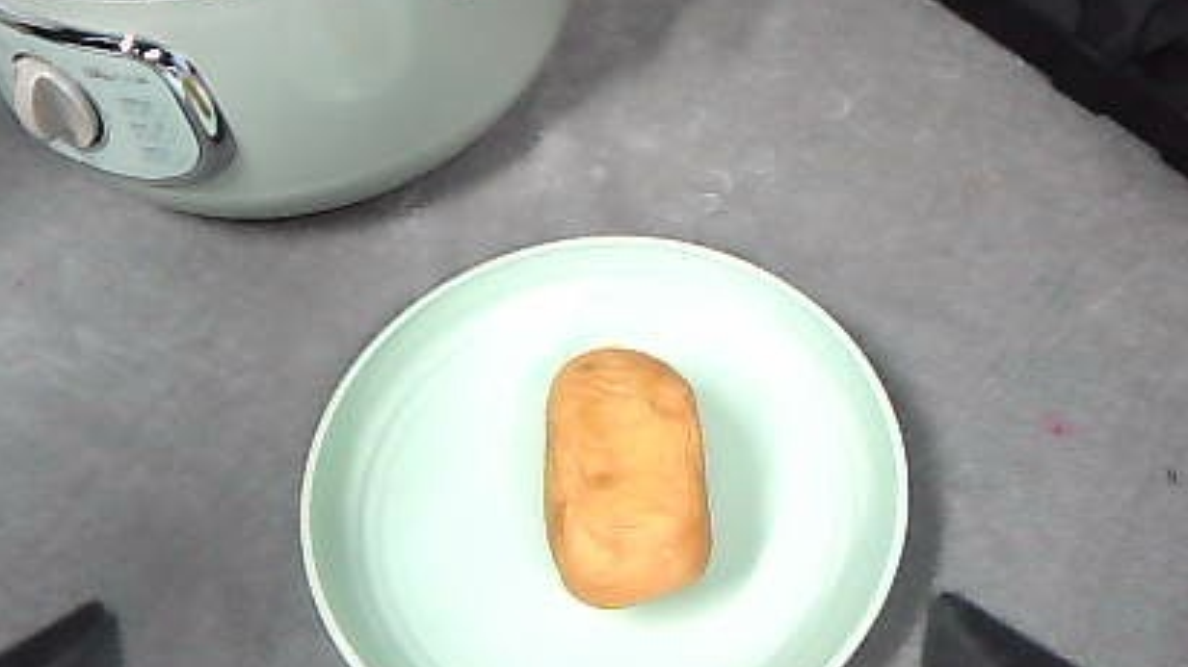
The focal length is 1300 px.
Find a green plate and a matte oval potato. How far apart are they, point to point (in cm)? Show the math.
Green plate: pixel (449, 607), depth ≈ 43.1 cm
Matte oval potato: pixel (622, 483), depth ≈ 39.4 cm
Gap across the image ≈ 7.1 cm
Depth gap = 43.1 - 39.4 = 3.7 cm
Distance = √(gap across the image² + depth gap²) = √(7.1² + 3.7²) = 8.0 cm
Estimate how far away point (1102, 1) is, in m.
0.51
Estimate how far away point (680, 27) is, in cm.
58.3
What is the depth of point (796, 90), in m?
0.55
